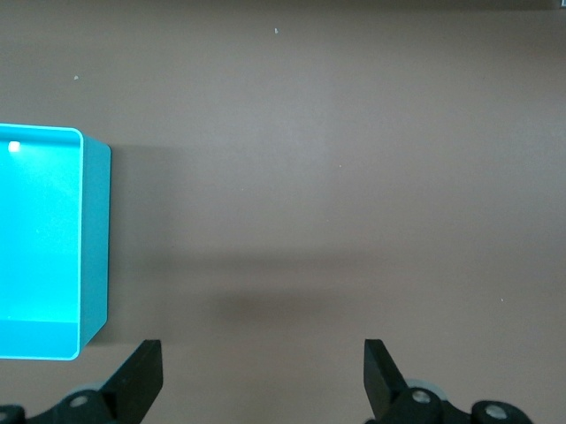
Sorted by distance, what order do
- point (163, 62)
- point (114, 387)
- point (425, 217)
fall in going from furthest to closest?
point (425, 217), point (163, 62), point (114, 387)

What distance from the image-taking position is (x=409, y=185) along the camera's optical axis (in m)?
0.577

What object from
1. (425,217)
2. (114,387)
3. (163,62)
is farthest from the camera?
(425,217)

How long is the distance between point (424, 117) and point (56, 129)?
54.5 centimetres

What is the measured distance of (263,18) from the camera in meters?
0.539

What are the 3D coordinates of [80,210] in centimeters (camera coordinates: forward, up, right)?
(45.7, 0.7, -27.5)

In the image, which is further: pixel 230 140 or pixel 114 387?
pixel 230 140

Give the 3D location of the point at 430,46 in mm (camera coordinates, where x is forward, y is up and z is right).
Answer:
(555, 277, 236)

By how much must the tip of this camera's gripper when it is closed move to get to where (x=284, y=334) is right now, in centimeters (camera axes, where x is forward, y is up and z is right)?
(42.8, -14.3, 0.8)

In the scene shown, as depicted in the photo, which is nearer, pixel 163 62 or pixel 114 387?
pixel 114 387

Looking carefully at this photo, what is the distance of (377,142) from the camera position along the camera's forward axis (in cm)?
56.7

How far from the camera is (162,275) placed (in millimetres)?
572

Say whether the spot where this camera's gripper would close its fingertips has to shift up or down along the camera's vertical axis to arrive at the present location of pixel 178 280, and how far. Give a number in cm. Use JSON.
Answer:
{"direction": "down", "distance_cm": 4.6}

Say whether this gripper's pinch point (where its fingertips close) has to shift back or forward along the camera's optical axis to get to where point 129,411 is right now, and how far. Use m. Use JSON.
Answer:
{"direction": "back", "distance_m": 0.044}

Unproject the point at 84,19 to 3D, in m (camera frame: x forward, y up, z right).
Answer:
(0.527, 0.304, -0.312)

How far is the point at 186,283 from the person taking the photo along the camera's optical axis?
575 mm

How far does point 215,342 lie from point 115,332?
0.169 m

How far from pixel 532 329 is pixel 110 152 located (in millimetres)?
792

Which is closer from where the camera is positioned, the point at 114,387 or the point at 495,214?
the point at 114,387

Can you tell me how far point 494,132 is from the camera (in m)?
0.575

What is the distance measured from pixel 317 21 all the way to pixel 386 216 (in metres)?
0.336

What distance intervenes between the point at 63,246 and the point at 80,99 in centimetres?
23.9

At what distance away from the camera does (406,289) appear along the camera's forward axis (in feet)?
1.953

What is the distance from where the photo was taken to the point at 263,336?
1.939 feet

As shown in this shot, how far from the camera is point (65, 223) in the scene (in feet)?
1.818

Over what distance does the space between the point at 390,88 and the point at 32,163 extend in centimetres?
59.0

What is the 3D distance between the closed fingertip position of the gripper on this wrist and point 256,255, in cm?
41.4
